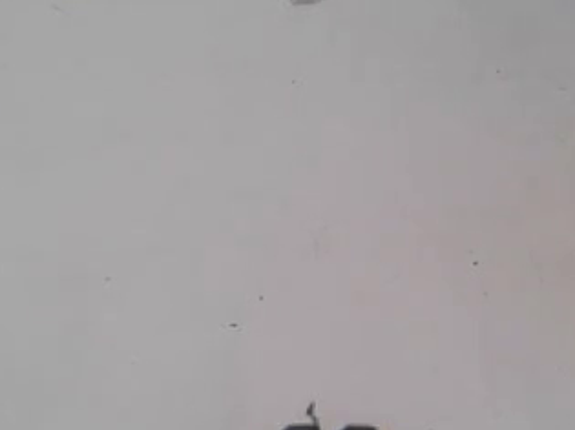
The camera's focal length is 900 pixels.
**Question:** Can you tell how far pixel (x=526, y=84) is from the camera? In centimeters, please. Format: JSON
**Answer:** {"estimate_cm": 42.4}

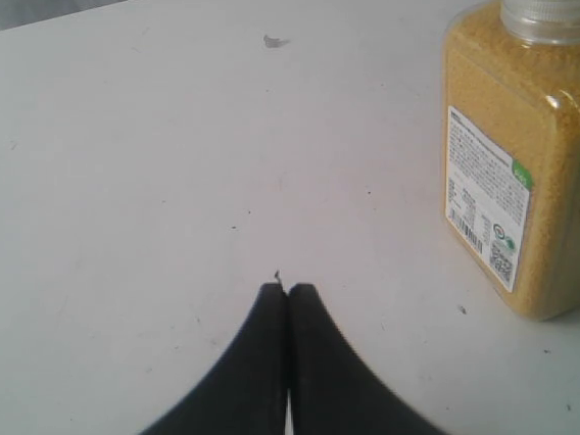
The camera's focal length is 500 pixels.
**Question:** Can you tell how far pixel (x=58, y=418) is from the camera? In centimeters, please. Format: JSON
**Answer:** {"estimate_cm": 26.4}

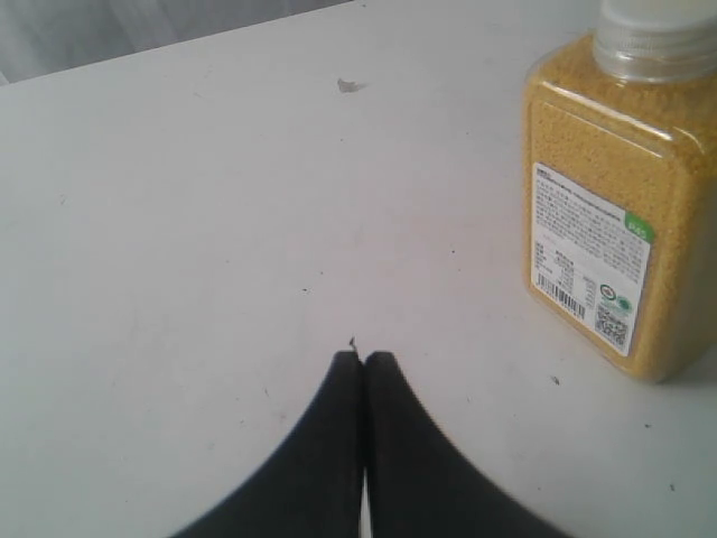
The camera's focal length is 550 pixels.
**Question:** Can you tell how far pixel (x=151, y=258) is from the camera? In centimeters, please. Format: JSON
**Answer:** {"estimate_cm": 38.4}

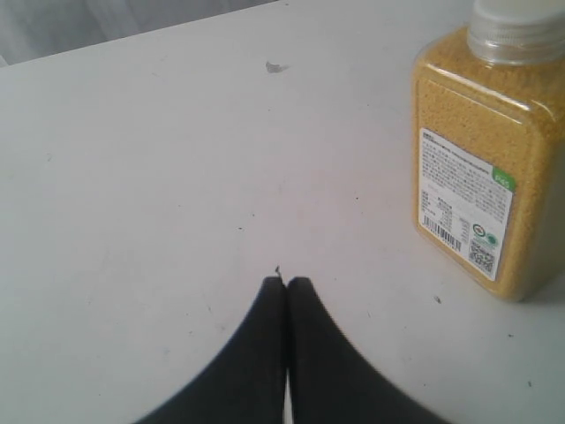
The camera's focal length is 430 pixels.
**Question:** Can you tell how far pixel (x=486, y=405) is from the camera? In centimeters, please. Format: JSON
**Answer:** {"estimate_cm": 20.9}

